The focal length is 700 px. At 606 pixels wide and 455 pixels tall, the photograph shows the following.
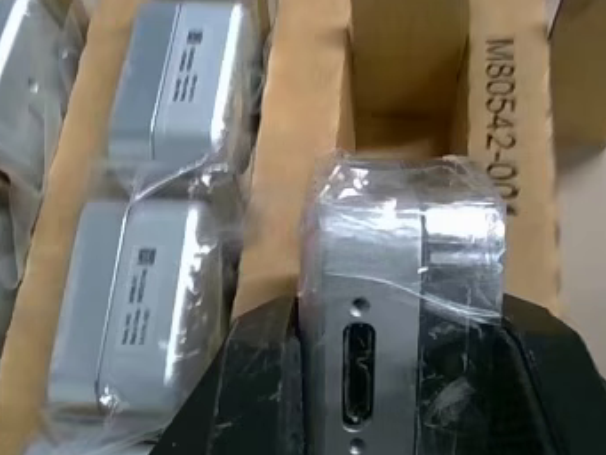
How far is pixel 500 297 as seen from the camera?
0.267ft

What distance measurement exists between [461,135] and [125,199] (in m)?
0.072

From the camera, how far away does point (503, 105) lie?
0.470 feet

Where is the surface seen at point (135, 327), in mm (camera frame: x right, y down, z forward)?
(-28, 17, 118)

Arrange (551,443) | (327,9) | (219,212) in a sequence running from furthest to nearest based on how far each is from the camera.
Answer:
(327,9) → (219,212) → (551,443)

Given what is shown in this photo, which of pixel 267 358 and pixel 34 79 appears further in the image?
pixel 34 79

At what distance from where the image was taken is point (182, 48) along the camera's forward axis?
0.145 metres

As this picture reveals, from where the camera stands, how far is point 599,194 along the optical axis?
0.173 m

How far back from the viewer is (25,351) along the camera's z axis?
127 millimetres

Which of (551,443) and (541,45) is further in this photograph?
(541,45)

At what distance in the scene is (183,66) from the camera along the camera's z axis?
142mm

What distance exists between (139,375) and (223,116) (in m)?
0.052

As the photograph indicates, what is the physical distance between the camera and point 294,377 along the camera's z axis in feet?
0.250

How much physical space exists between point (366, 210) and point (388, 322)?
0.013 metres

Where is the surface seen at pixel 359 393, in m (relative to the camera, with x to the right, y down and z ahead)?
(0.007, 0.019, 0.081)

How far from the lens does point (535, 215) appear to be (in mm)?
132

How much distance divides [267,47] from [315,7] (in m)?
0.014

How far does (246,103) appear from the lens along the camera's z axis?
14.5cm

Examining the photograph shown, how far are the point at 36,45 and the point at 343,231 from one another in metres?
0.104

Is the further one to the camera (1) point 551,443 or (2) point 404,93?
(2) point 404,93

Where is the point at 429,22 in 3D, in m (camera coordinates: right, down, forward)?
(0.028, -0.045, 0.156)

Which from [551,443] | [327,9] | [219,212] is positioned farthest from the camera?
[327,9]

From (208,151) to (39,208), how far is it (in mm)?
38
